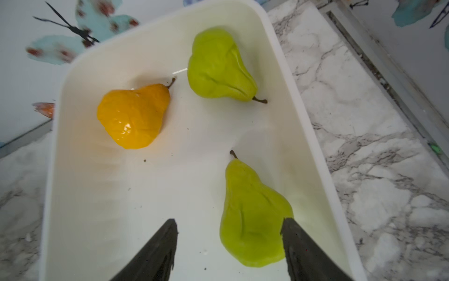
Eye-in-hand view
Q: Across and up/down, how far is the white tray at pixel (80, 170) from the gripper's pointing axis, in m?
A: Left by 0.167 meters and down by 0.021 meters.
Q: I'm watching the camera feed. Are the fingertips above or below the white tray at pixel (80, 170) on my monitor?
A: Below.
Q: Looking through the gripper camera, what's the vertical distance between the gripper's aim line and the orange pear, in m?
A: Up by 0.032 meters.
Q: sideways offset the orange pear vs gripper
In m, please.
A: Left by 0.102 meters.
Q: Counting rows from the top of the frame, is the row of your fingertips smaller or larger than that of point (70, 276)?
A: Smaller.
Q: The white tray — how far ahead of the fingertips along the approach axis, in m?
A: 0.081 meters.
